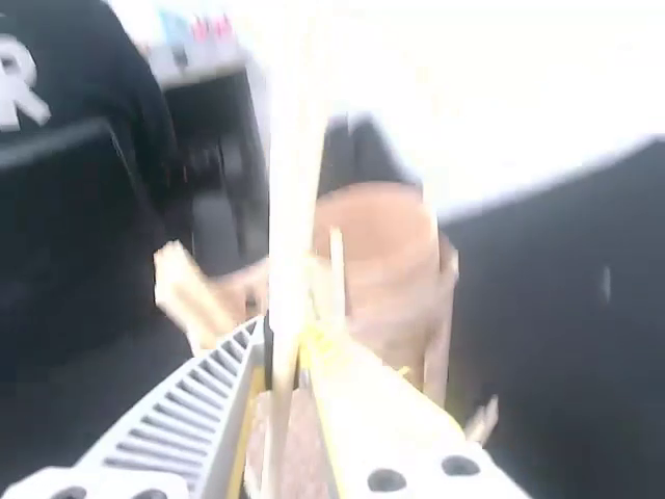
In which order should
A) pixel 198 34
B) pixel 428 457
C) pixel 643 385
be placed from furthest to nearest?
pixel 198 34 → pixel 643 385 → pixel 428 457

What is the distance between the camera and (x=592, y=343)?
413mm

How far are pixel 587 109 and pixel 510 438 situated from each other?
0.517 meters

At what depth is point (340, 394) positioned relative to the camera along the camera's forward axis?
9.5 centimetres

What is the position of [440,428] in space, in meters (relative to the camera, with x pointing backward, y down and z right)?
(-0.082, 0.032, 0.021)

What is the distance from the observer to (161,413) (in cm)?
8.7

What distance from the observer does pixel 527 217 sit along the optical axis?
1.902 feet

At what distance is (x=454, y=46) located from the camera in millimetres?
835

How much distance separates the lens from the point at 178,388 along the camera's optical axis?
3.67 inches

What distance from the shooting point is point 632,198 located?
1.916 feet

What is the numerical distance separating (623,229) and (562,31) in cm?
30.4

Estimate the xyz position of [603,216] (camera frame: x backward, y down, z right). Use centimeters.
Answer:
(-56.1, -3.1, 33.4)

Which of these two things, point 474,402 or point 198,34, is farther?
point 198,34

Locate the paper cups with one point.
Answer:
[379, 259]

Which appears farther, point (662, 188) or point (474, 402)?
point (662, 188)

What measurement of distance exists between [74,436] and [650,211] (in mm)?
649

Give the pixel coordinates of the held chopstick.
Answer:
[292,209]

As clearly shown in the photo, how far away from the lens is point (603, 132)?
26.05 inches

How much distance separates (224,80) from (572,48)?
919 millimetres
